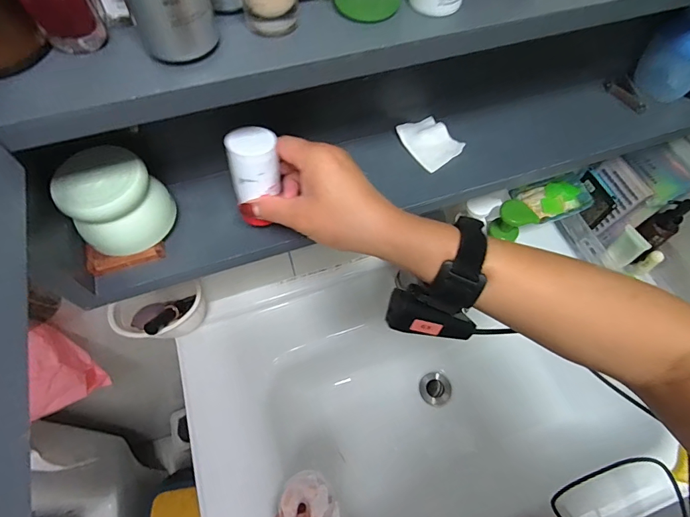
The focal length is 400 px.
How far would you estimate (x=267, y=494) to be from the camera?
618 millimetres

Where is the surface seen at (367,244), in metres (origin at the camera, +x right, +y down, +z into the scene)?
(0.017, -0.010, 0.297)

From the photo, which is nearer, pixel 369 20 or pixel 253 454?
pixel 369 20

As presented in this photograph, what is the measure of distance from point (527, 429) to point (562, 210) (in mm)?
449

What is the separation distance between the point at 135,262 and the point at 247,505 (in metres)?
0.429

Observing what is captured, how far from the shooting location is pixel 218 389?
2.148ft

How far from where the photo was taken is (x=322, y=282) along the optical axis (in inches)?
27.84

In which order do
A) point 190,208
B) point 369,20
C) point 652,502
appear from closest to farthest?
point 369,20 < point 190,208 < point 652,502

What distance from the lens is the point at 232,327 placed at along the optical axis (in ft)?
2.253

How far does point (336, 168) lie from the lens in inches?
11.49

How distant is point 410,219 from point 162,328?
1.308 ft

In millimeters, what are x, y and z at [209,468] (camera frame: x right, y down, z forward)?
(-195, 305, 590)

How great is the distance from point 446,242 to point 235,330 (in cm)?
49.7

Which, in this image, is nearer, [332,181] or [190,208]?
[332,181]

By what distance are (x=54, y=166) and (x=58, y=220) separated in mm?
41

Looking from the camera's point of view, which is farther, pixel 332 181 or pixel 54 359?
pixel 54 359

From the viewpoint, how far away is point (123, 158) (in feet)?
1.066

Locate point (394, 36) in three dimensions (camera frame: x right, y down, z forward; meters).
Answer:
(0.033, -0.148, 0.267)

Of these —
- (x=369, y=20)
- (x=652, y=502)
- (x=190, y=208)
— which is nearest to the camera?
(x=369, y=20)

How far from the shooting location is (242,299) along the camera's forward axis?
2.275 ft

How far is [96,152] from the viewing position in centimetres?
32.7

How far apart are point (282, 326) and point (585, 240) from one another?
557 mm

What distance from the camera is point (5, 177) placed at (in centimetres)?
21.7
